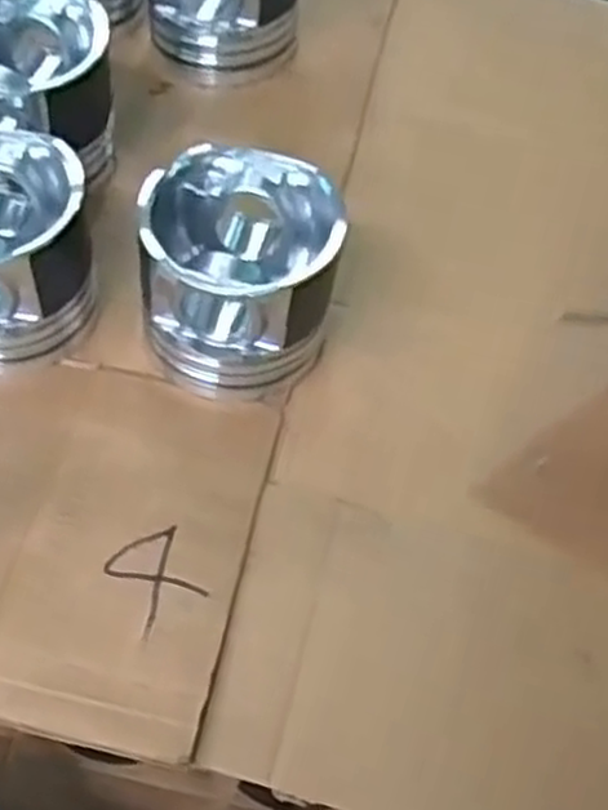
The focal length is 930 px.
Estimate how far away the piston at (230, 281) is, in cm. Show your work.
Opposite edges: (241, 146), (241, 391)
True size ≈ 14.6 cm
Apparent size = 391 − 146 = 245 px
Depth = focal length × true size / apparent size = 930 × 14.6 / 245 = 55.4 cm
